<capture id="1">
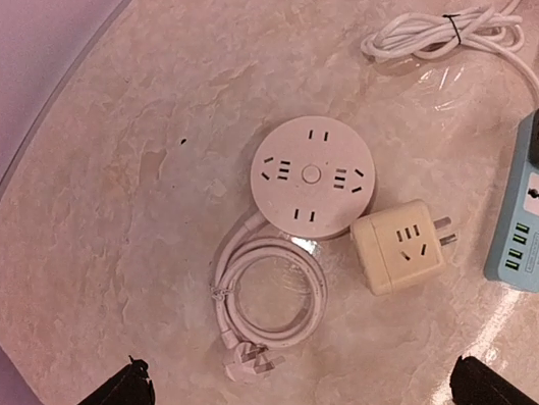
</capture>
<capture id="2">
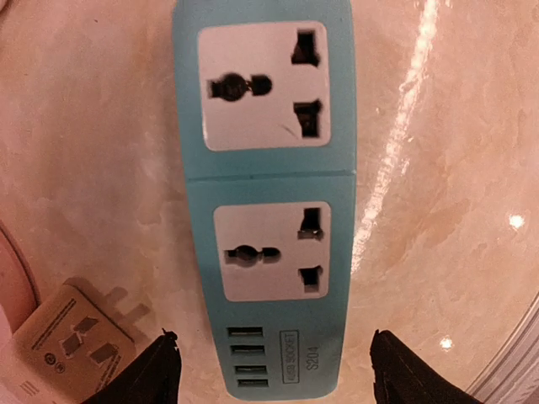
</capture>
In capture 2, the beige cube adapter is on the left.
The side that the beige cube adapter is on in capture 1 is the right.
